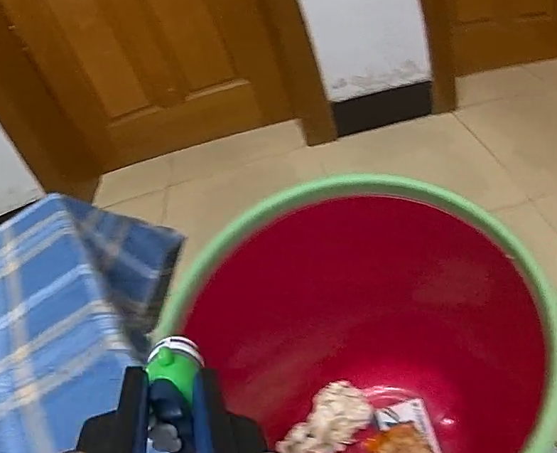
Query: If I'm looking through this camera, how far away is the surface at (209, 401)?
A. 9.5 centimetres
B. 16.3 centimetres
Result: A
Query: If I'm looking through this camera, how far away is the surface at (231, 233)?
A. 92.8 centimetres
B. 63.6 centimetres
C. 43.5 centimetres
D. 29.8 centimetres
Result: D
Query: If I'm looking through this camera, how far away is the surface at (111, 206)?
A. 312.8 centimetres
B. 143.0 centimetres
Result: B
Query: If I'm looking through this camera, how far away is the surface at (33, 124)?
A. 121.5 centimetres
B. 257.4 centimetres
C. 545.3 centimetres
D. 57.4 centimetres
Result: A
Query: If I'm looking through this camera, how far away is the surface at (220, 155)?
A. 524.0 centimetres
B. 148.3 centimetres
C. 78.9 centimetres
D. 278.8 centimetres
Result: B
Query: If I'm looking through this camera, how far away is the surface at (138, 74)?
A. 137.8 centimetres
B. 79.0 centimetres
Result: A
